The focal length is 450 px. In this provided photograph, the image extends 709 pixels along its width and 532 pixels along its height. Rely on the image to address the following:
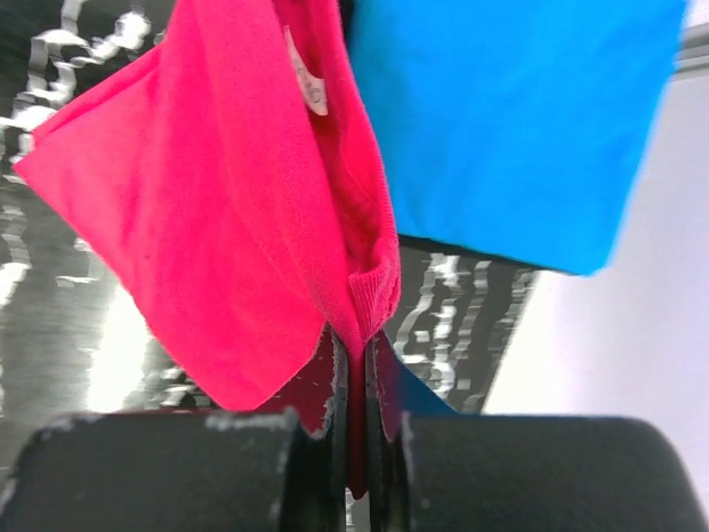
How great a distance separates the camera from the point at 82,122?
0.783 feet

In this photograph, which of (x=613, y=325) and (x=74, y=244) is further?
(x=613, y=325)

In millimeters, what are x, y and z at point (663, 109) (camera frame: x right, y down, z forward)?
(282, -143, 400)

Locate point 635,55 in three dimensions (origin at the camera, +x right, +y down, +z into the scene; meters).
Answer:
(0.195, -0.146, 0.306)

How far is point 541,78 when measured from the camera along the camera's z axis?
0.952ft

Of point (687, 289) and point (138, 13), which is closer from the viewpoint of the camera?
point (138, 13)

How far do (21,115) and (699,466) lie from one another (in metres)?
0.485

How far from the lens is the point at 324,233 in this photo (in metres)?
0.132

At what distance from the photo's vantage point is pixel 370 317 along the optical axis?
0.123 meters

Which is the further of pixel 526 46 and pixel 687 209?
pixel 687 209

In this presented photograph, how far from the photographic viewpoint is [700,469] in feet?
1.002

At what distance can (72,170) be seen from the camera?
0.784 ft

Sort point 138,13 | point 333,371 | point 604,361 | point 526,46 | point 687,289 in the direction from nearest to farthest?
1. point 333,371
2. point 138,13
3. point 526,46
4. point 687,289
5. point 604,361

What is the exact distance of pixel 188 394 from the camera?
1.025 feet

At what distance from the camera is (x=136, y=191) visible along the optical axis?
9.17 inches

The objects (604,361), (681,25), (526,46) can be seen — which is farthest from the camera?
(604,361)

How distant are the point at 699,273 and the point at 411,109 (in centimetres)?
26.4

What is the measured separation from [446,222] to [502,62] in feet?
0.346

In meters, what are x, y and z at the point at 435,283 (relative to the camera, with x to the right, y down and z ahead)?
(0.067, 0.015, 0.367)

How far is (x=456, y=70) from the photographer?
272 millimetres

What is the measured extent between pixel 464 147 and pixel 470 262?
0.120m

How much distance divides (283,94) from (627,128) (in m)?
0.281

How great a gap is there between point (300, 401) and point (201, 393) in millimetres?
263
